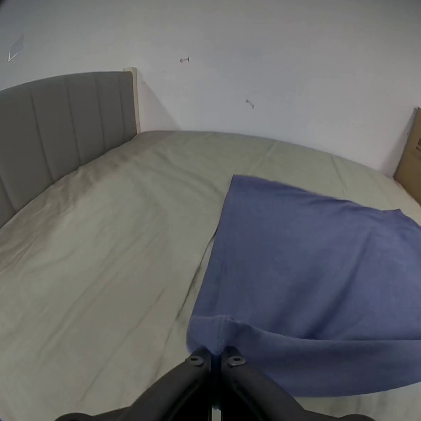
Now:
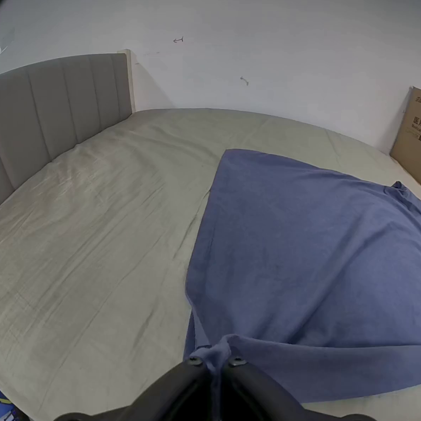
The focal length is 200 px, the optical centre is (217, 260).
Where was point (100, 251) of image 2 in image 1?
[101, 300]
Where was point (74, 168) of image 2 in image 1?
[76, 195]
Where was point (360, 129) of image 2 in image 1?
[364, 152]
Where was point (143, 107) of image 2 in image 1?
[148, 128]
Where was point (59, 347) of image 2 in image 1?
[65, 398]
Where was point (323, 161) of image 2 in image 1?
[329, 193]
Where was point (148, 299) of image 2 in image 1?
[151, 358]
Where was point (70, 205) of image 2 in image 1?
[71, 241]
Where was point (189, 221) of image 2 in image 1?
[192, 272]
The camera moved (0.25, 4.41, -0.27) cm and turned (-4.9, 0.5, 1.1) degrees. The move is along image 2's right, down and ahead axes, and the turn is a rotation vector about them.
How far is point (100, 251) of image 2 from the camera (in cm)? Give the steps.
In image 1: (101, 300)
Lens distortion: too large to triangulate
Depth by eye ~ 21.8 cm
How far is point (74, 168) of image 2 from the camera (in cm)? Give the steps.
In image 1: (76, 195)
Lens distortion: too large to triangulate
Depth by eye ~ 37.5 cm
